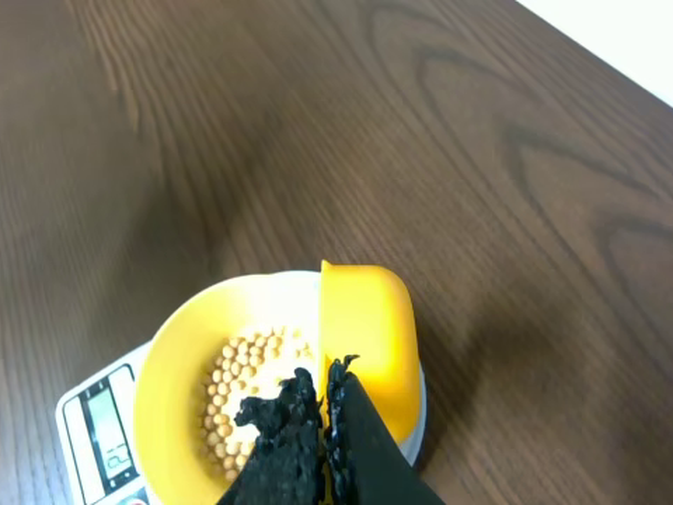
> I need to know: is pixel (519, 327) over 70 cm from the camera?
no
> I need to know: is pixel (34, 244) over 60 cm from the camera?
no
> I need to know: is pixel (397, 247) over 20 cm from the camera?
yes
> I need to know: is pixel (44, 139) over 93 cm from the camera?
no
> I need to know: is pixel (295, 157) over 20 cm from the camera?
yes
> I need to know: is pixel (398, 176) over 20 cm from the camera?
yes
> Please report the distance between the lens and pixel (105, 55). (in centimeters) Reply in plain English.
The camera depth at pixel (105, 55) is 45.5 cm.
